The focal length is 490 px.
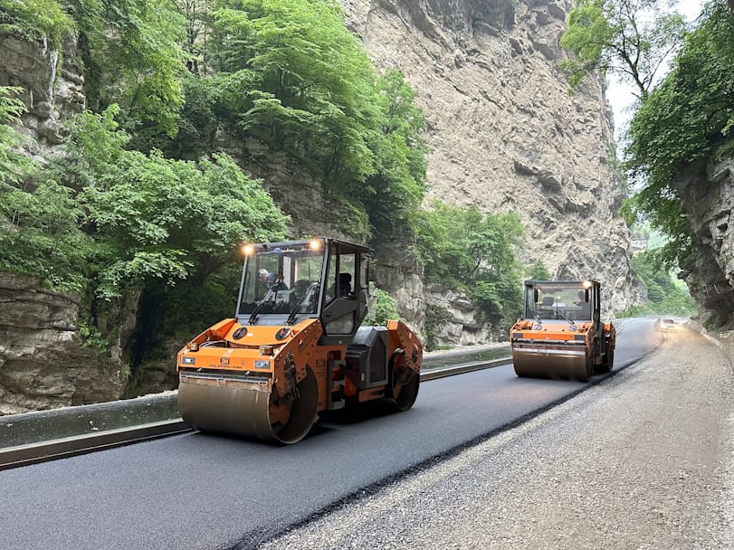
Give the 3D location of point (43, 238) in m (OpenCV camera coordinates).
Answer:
(-6.84, -0.78, 10.25)

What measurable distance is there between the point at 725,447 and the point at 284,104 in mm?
17112

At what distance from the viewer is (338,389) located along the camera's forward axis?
663 centimetres

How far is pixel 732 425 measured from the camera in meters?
6.98

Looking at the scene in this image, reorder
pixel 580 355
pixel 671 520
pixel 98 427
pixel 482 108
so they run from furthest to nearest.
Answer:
pixel 482 108 → pixel 580 355 → pixel 98 427 → pixel 671 520

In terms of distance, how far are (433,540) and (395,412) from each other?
447 cm

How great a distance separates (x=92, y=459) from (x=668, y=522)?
5.37 m

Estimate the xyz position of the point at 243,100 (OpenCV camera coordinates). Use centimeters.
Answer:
(-465, -658, 1836)

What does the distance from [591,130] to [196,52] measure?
182 feet

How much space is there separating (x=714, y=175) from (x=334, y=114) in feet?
49.9

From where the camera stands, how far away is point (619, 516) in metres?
3.86

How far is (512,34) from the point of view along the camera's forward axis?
5514 cm

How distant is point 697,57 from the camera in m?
18.7

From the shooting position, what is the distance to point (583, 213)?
55821 millimetres

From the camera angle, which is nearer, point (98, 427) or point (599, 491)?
point (599, 491)

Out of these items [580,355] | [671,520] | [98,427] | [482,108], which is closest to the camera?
[671,520]

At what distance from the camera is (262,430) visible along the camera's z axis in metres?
5.42

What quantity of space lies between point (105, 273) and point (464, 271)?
25530 mm

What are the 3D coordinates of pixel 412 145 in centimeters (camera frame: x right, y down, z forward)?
(270, -776, 2919)

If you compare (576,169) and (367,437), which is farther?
(576,169)

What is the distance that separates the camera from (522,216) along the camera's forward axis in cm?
4891

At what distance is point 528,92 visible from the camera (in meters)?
55.1

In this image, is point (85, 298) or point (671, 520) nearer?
point (671, 520)
